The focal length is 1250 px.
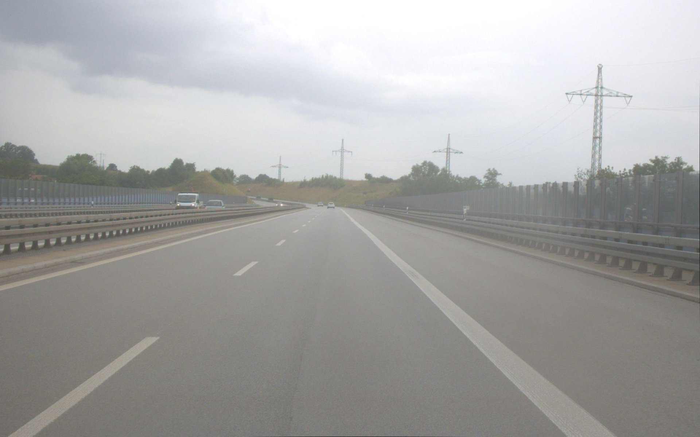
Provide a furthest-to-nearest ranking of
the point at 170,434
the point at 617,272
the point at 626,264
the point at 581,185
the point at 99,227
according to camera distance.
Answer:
the point at 581,185 → the point at 99,227 → the point at 626,264 → the point at 617,272 → the point at 170,434

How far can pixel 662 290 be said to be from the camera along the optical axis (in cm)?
2153

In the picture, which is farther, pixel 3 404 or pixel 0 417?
pixel 3 404

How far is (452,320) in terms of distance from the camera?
15.7 meters

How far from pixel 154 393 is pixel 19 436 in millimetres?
1908

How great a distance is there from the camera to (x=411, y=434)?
811 centimetres

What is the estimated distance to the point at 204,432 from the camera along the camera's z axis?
320 inches

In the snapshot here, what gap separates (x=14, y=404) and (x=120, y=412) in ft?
2.73

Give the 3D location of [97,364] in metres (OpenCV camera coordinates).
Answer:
(-2.28, 1.36, 11.37)

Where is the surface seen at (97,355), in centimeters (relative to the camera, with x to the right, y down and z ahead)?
(-238, 134, 1192)

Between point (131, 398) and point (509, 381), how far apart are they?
3189 millimetres

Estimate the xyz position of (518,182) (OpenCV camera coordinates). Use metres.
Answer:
(7.63, -1.38, 55.70)

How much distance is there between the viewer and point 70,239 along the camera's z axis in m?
34.0

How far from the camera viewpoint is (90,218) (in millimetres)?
36497

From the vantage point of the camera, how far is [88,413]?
344 inches

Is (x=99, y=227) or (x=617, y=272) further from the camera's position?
(x=99, y=227)

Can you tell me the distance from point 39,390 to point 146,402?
96 cm

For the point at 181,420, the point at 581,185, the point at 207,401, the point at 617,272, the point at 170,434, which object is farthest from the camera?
the point at 581,185

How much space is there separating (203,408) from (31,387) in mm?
1742

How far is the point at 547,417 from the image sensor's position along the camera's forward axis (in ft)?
28.8

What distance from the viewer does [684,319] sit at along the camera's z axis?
16.2 m

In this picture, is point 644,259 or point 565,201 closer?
point 644,259

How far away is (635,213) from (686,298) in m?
14.4
